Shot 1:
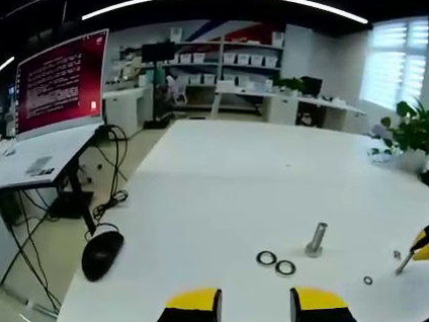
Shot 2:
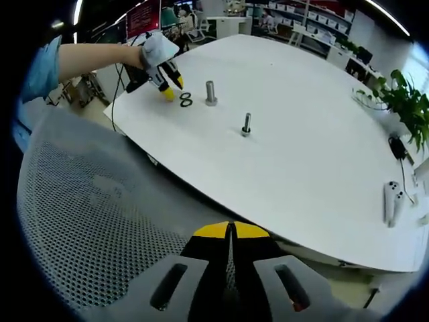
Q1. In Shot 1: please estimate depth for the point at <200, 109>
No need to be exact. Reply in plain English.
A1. I'd estimate 493 centimeters.

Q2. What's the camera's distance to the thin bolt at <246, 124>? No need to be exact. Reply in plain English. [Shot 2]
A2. I'd estimate 28 centimeters.

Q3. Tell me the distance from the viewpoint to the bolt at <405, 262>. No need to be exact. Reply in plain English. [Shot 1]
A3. It's roughly 25 centimeters from the lens.

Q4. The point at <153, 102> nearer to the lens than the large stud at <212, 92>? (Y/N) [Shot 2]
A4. N.

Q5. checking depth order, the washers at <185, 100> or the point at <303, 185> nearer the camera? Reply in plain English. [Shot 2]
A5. The nearer one is the point at <303, 185>.

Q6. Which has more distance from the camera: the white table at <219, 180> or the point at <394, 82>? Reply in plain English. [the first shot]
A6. Probably the point at <394, 82>.

